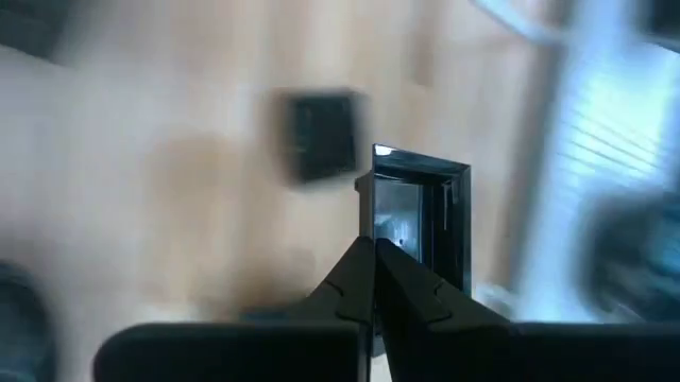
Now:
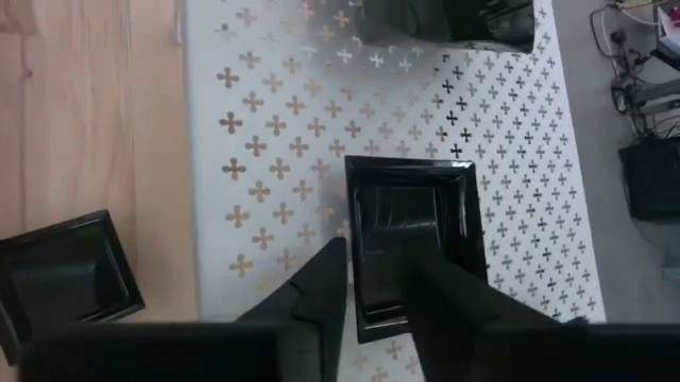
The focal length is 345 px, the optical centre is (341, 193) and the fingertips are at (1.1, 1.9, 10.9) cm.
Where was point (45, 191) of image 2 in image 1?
[314, 59]
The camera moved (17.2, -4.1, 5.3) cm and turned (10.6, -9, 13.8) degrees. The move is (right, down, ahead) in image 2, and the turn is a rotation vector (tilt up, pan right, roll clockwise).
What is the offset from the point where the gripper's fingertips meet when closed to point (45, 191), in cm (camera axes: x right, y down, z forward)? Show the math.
Match in image 1: (314, 59)
Lens distortion: small
Without the rotation = (314, 59) rotated by (-10.6, 9, -13.8) degrees = (346, 132)
Shift in x = 346 - 45 = 301 px
Pixels from centre = 346 - 341 = 5 px
Depth = (focal length * move right - pixels from centre * move ahead) / shift = (345 * 17.2 - 5 * 5.3) / 301 = (5934 - 26.5) / 301 = 5907.5 / 301 = 19.6 cm
Right of the camera ~ -17.1 cm
Down from the camera ~ -0.1 cm
From the fingertips = (right, down, depth) - fingertips = (-17.1, -0.1, 19.6) - (1.1, 1.9, 10.9) = (-18.2, -2.0, 8.7) cm
Would the fingertips close on that exact spot? no
